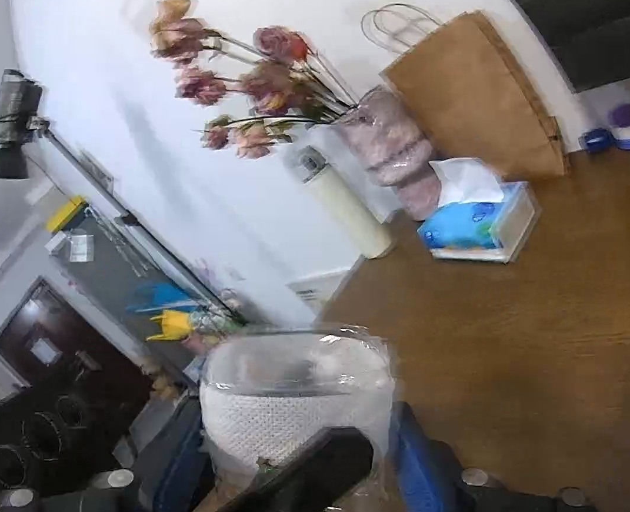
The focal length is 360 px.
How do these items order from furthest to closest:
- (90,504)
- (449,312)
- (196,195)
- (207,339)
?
(207,339) > (196,195) > (449,312) > (90,504)

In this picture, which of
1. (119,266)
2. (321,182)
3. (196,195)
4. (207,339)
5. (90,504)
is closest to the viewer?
(90,504)

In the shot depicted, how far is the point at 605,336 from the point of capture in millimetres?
221

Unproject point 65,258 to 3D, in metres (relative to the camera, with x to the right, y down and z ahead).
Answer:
(-1.876, -0.049, 2.264)

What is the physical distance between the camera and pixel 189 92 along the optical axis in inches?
20.38

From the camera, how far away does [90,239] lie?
7.874 feet

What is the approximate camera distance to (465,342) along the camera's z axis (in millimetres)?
345

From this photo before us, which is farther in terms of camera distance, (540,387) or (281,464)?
(540,387)

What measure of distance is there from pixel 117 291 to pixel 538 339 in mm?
2746

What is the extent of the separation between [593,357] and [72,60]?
1.725 m

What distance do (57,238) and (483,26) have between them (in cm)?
287.5

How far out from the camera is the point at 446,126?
0.533 m

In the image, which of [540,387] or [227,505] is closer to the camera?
[227,505]

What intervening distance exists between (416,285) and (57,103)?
6.527 ft

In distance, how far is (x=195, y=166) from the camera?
1.220 metres

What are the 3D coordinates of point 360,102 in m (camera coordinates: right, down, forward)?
(0.075, -0.251, 0.547)

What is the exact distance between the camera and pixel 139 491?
0.064m

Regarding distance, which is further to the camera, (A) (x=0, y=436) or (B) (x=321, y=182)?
(B) (x=321, y=182)

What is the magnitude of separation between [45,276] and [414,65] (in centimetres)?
395.9

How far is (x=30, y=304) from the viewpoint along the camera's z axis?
2961mm

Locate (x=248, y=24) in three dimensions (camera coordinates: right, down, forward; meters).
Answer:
(-0.129, -0.492, 0.637)

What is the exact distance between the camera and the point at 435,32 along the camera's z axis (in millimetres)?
430

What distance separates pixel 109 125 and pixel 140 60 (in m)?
0.569
